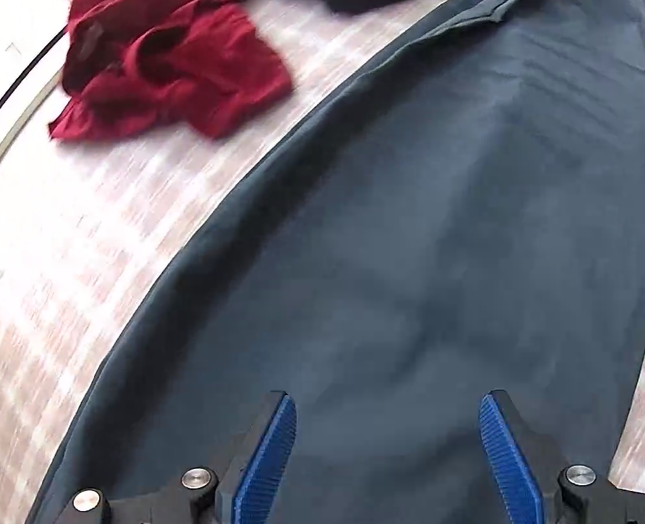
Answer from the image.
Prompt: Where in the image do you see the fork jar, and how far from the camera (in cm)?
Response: Fork jar not found.

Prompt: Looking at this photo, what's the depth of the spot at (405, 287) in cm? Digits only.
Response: 18

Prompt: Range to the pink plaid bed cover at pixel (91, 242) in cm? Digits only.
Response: 24

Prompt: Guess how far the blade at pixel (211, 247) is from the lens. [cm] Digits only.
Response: Blade not found.

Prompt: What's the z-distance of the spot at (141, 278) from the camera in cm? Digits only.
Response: 22

